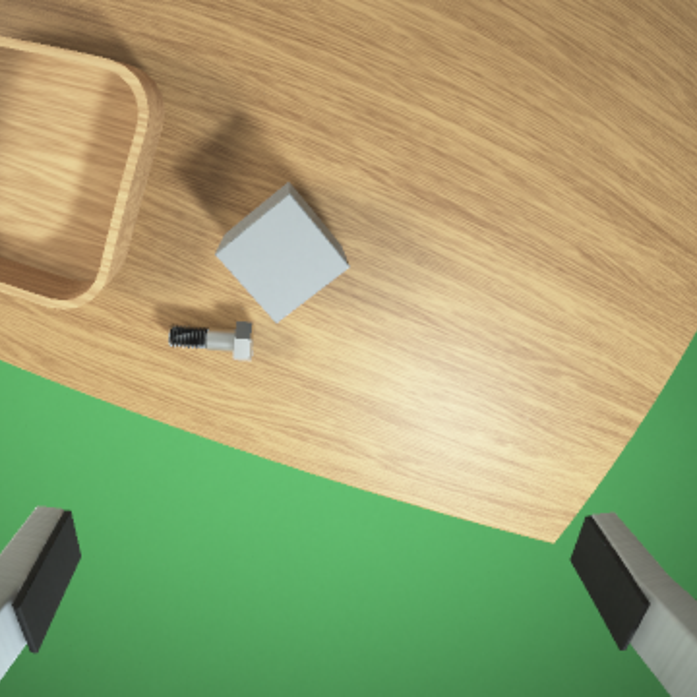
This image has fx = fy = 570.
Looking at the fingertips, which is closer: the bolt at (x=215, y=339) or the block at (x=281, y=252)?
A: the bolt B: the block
B: the block
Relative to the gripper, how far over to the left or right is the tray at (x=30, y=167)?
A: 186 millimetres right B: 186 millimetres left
B: 186 millimetres left
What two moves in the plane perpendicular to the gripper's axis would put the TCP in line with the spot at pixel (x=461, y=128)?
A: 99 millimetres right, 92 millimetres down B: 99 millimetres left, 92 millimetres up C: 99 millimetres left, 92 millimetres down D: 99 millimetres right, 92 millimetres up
D: 99 millimetres right, 92 millimetres up
